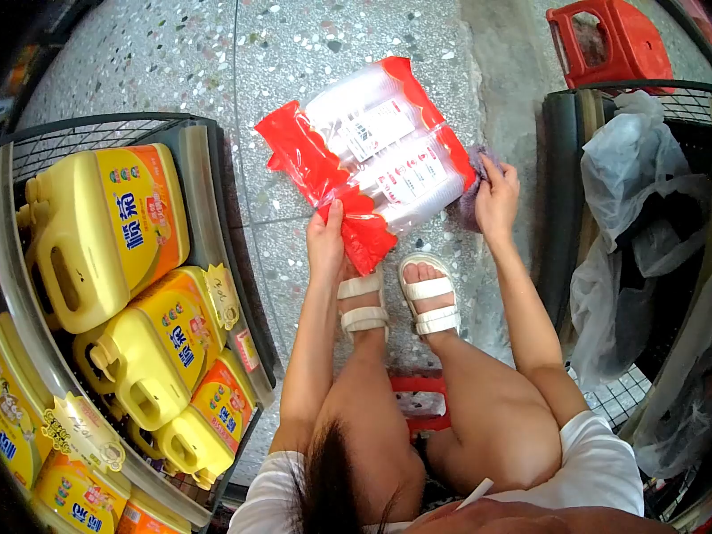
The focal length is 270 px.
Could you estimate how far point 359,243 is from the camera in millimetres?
413

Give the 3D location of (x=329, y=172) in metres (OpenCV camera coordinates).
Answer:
(-0.038, -0.132, 0.368)

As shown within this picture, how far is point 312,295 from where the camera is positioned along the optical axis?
0.379 metres

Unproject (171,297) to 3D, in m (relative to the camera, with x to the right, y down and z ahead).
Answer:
(-0.277, 0.044, 0.339)

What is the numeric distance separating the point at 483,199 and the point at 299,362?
352 mm

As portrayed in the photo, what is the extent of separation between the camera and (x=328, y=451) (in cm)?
21.4

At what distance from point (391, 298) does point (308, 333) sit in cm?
28.2

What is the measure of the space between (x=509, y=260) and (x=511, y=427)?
0.763 feet

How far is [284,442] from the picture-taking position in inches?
11.85

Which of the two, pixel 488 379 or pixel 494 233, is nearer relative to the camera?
pixel 488 379

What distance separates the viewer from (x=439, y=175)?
376 millimetres

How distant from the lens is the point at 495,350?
692 millimetres

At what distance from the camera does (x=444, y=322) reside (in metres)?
0.522

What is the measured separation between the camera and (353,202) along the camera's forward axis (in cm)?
39.0

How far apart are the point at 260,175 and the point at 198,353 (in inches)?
14.27

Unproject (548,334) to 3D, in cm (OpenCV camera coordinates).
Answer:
(27.0, 9.5, 30.8)

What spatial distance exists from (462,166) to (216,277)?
0.447 meters

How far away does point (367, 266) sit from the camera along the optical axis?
424 mm

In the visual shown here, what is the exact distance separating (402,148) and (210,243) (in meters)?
0.345

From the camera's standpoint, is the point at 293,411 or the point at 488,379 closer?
the point at 488,379
